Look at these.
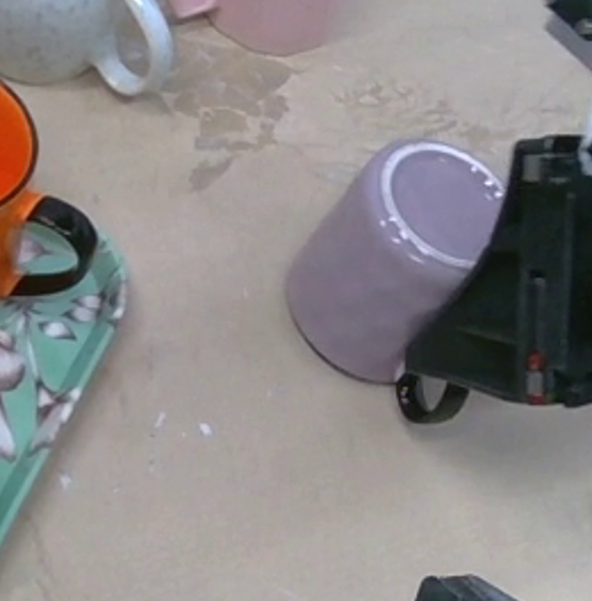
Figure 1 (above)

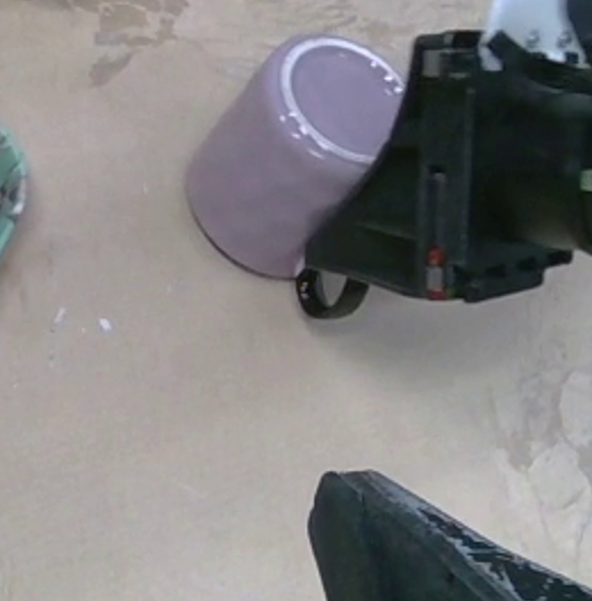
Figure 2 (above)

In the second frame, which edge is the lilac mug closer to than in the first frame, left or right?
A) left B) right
A
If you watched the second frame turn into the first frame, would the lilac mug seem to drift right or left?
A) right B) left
A
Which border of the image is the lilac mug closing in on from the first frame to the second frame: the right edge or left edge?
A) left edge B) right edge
A
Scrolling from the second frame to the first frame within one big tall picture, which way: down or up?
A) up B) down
A
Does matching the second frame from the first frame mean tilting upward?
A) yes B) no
B
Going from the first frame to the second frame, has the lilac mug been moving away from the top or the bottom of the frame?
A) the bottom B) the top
A
